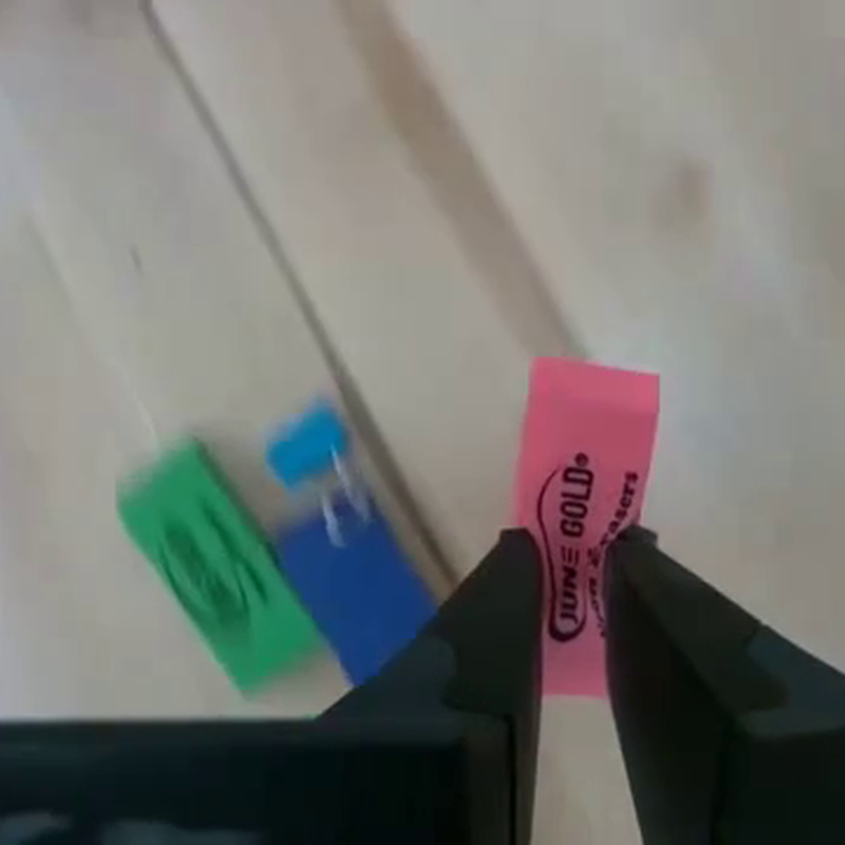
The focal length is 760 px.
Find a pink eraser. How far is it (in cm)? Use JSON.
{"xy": [583, 503], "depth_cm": 10.2}
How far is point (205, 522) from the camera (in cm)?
14.6
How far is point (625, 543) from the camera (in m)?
0.10
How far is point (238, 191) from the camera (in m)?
0.16
